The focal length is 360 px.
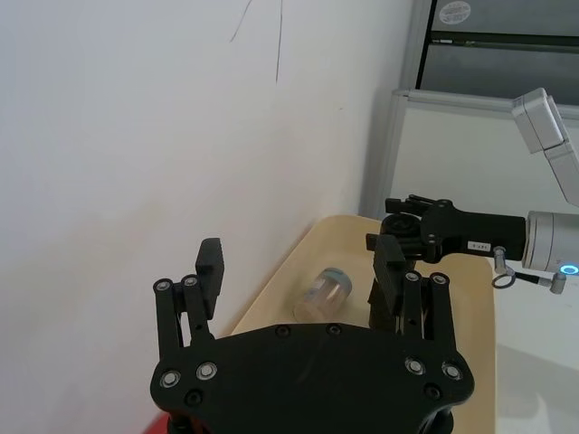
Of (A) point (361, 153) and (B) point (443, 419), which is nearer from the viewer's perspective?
(B) point (443, 419)

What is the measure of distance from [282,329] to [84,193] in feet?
0.44

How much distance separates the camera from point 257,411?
0.10m

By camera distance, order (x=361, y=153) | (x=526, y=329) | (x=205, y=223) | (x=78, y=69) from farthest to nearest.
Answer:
(x=361, y=153) → (x=526, y=329) → (x=205, y=223) → (x=78, y=69)

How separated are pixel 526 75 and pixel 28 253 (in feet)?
3.42

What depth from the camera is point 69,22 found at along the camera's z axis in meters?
0.15

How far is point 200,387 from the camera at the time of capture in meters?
0.10

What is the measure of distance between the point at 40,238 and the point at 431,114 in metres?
0.68

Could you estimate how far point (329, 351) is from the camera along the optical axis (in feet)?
0.38

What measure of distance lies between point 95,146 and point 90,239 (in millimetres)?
52

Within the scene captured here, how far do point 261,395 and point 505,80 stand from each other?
1.02 metres

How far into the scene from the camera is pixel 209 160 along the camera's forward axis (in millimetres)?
273

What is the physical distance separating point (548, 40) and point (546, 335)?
0.68 metres

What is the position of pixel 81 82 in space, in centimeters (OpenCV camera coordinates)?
(-9.7, -6.3, 16.4)

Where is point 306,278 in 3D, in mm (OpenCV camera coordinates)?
(26, 88, 526)

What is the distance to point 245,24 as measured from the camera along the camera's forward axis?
0.851 ft

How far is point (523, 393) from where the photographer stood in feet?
1.58

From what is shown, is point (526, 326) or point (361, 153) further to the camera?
point (361, 153)

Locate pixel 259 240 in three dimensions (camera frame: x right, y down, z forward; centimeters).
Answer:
(-3.2, 2.5, 39.1)

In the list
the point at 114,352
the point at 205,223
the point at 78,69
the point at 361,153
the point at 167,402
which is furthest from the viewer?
the point at 361,153

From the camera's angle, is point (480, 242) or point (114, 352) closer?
point (114, 352)

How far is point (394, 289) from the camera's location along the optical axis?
0.489 feet

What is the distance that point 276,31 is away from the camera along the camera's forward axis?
0.30 meters
